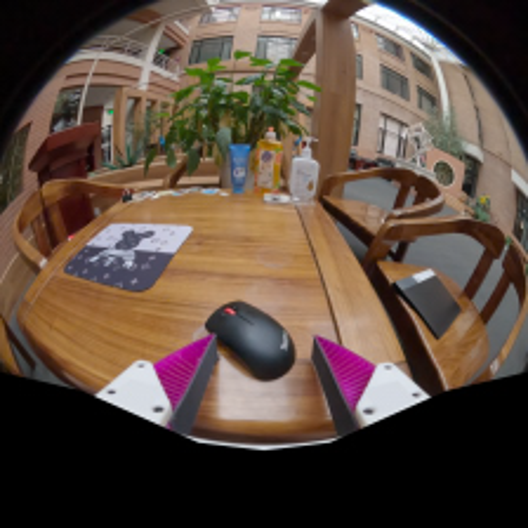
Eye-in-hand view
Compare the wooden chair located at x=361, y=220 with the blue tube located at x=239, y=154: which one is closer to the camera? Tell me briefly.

Should be the blue tube.

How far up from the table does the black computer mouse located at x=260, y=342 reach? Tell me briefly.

Its top is 28 mm up.

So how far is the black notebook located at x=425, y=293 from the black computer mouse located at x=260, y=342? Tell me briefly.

The distance is about 620 mm.

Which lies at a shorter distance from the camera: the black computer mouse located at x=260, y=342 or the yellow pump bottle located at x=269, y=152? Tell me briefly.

It looks like the black computer mouse is nearer.

